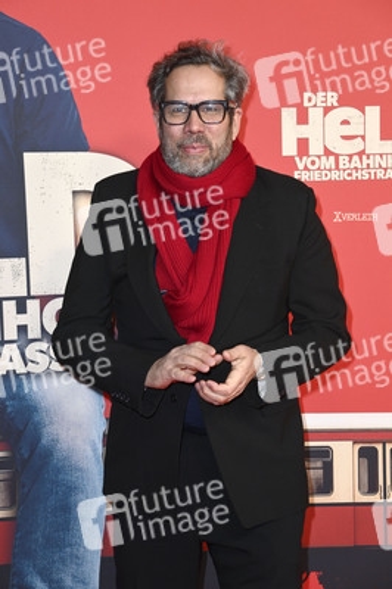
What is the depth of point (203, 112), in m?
2.895
